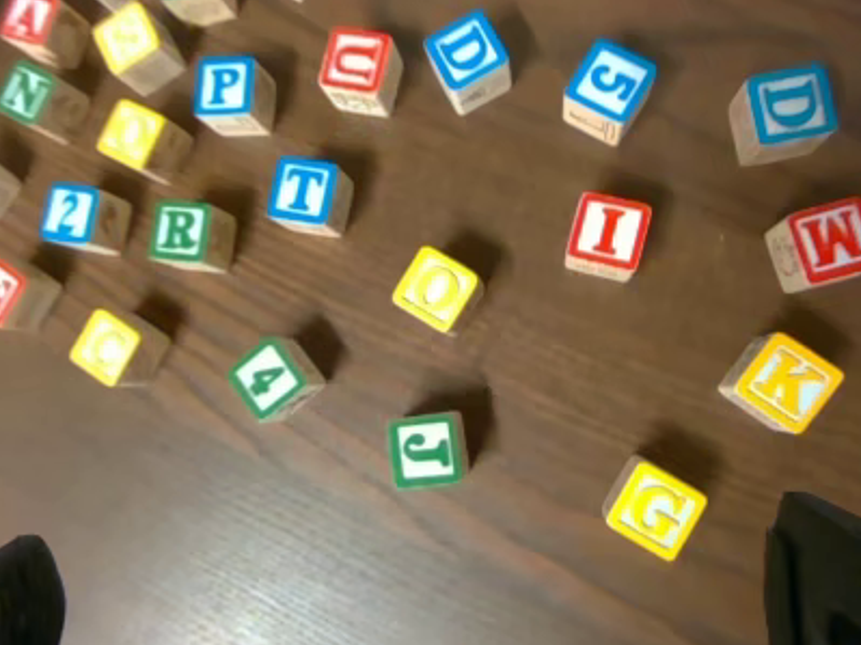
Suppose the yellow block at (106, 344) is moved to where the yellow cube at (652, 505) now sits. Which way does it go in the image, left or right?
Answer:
Right.
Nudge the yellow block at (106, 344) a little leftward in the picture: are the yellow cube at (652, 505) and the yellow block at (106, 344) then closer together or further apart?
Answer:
Further apart.
